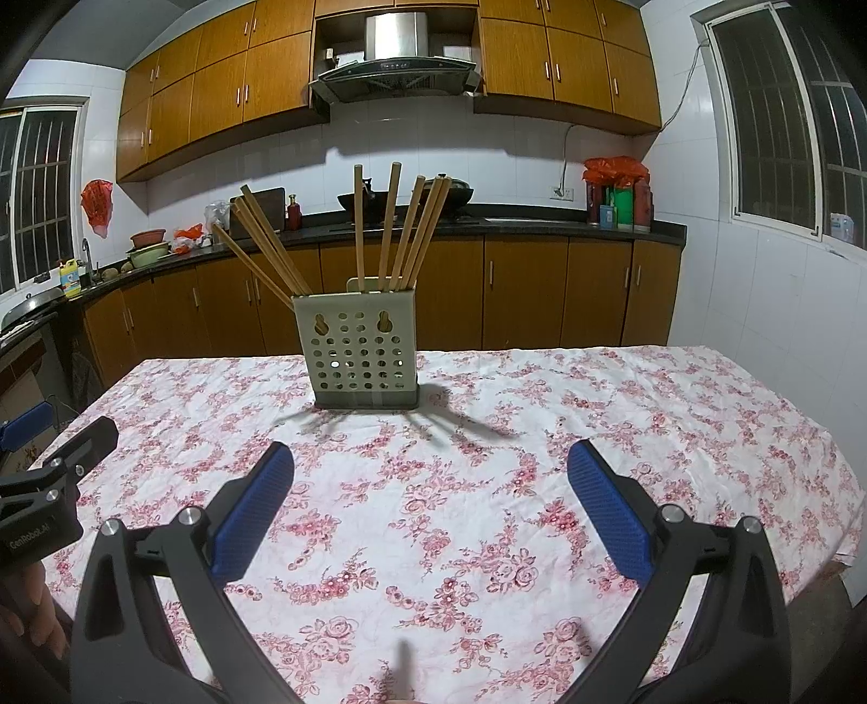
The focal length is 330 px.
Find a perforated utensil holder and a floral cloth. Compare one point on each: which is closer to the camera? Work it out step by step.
Perforated utensil holder: pixel (362, 363), depth: about 36.7 cm
Floral cloth: pixel (438, 526), depth: about 23.6 cm
Depths: 23.6 < 36.7
Answer: floral cloth
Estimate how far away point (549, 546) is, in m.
0.21
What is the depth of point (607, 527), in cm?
8.0
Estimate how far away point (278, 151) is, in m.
1.70
